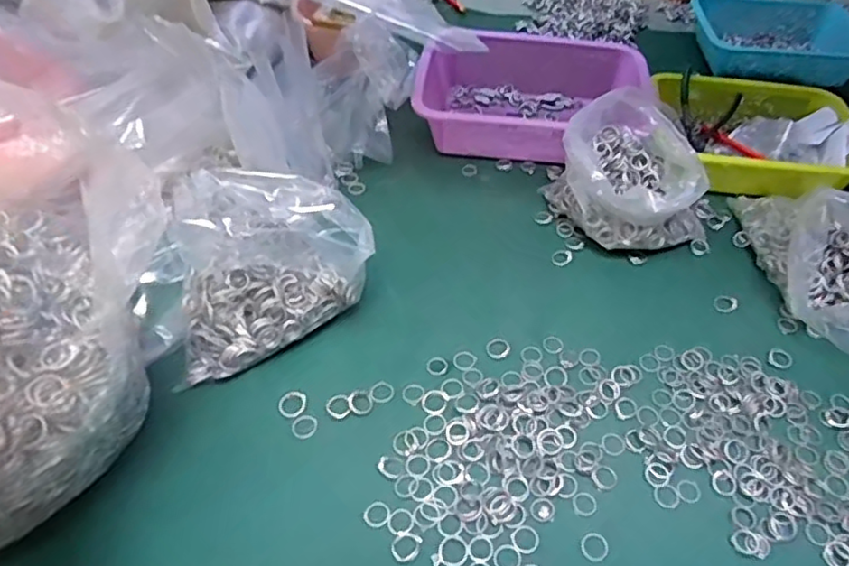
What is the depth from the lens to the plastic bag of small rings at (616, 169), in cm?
72.1
